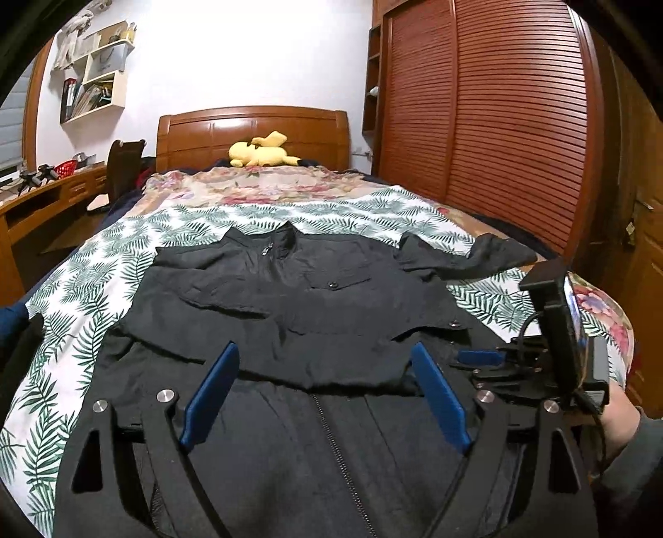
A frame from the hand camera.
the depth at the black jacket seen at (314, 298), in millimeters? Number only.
365
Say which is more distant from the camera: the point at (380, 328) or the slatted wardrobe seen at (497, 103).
slatted wardrobe seen at (497, 103)
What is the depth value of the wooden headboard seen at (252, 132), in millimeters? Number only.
1477
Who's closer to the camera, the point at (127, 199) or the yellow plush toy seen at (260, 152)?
point at (127, 199)
